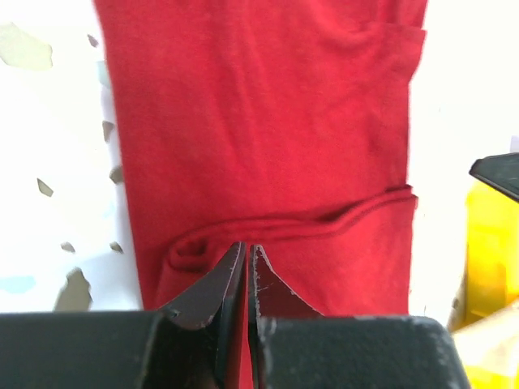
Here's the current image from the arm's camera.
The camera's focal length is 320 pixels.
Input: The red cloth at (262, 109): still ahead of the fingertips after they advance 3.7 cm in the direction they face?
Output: Yep.
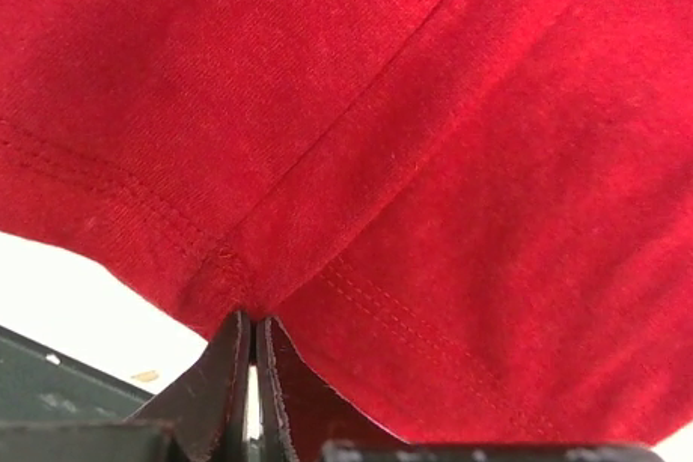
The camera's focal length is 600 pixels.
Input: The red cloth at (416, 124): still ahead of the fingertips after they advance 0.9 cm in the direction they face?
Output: Yep.
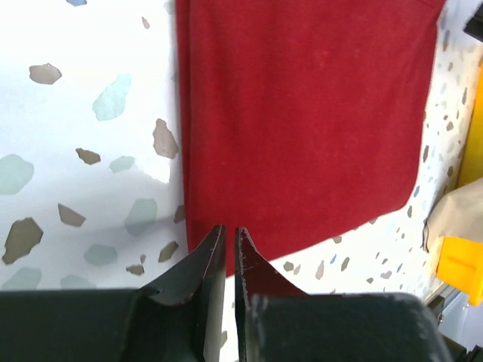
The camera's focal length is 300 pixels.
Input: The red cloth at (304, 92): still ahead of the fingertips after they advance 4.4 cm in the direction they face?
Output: Yep.
